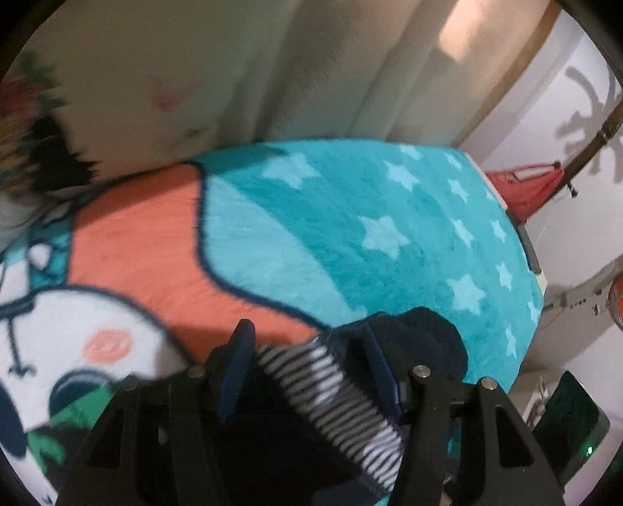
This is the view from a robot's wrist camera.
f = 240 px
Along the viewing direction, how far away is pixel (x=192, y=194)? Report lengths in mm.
Approx. 180 mm.
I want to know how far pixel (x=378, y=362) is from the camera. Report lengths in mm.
Approx. 87 mm.
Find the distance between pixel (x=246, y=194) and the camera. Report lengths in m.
Approx. 0.197 m.
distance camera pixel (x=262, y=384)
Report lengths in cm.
Approx. 11.9 cm.
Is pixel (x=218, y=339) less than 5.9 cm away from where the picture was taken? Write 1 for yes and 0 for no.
0
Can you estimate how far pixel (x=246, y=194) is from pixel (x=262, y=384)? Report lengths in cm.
Approx. 15.1 cm.
